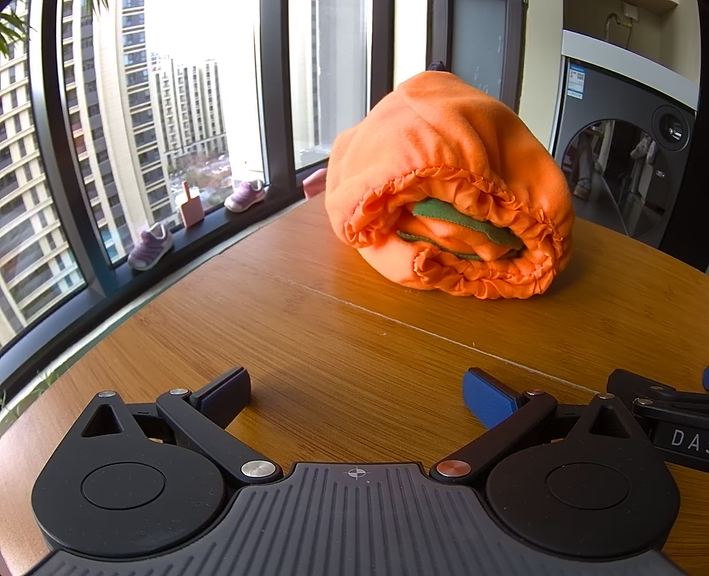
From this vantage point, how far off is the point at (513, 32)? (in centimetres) Approximately 97.3 cm.
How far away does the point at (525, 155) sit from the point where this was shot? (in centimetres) Approximately 19.7 cm.
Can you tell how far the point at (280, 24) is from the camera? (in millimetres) Approximately 765 mm.
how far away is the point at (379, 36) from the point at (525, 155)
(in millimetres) Approximately 1522 mm.
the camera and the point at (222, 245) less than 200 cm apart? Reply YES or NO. YES.
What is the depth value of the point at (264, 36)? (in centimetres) Approximately 79.6 cm.
